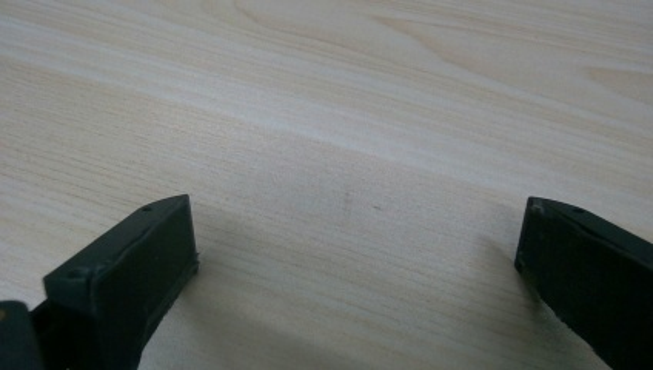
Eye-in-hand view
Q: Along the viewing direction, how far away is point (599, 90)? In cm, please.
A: Close to 15.9 centimeters.
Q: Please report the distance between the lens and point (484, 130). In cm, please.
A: I'd say 14.8 centimeters.
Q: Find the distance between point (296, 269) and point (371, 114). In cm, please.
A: It's about 7.5 centimeters.
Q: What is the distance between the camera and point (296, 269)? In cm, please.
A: Close to 12.2 centimeters.
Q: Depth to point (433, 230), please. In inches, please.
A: 5.1 inches from the camera.
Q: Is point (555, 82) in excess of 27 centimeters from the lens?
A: No
